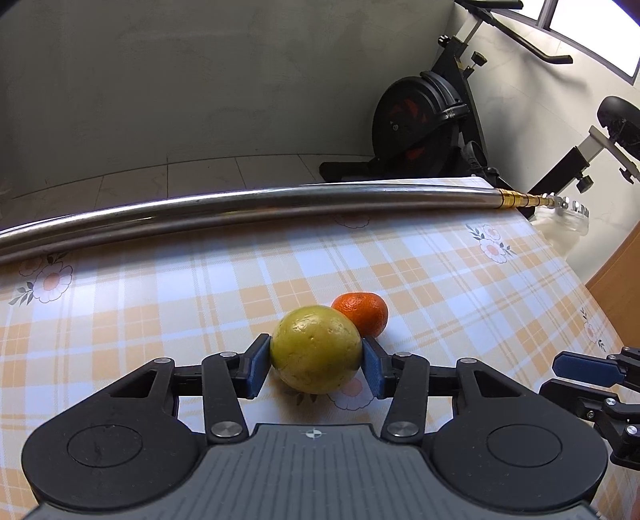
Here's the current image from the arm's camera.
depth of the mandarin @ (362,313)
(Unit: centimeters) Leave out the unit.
17.0
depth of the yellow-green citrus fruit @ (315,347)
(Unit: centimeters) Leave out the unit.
12.5
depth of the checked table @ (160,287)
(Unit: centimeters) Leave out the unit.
18.5
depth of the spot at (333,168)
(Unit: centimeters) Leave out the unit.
122.0
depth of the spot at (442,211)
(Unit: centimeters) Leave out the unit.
32.4
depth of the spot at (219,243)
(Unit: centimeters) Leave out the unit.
22.2
